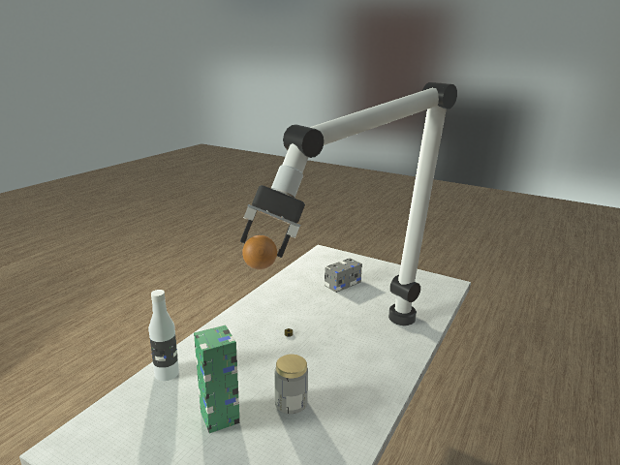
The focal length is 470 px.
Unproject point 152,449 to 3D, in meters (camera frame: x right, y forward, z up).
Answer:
(-0.323, 0.968, -0.447)

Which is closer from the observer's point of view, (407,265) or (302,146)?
(302,146)

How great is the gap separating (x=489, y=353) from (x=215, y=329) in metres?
2.012

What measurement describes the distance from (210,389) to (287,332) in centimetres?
39.9

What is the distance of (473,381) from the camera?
7.707ft

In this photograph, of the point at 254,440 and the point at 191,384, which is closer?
the point at 254,440

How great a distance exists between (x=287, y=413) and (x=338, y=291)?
0.590 meters

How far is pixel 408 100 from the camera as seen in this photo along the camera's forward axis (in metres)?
1.151

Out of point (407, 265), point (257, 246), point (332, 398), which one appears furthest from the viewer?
point (407, 265)

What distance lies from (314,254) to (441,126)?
0.801 metres

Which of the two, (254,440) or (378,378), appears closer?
(254,440)

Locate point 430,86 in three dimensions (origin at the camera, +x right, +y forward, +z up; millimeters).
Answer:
(311, 1217, 376)

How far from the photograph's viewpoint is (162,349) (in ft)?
3.699

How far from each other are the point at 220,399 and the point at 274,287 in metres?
0.647

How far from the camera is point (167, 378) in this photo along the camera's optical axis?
1.161m

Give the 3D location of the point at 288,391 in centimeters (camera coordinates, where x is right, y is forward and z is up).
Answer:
(-4.8, 103.8, -35.1)

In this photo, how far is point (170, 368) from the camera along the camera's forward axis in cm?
115.5

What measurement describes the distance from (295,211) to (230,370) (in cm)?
35.8

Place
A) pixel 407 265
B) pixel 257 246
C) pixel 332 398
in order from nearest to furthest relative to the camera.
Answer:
pixel 257 246, pixel 332 398, pixel 407 265

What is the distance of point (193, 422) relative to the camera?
1.038 m

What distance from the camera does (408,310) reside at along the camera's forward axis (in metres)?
1.408

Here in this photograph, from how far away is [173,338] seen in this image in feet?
3.747

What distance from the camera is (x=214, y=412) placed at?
3.268 feet
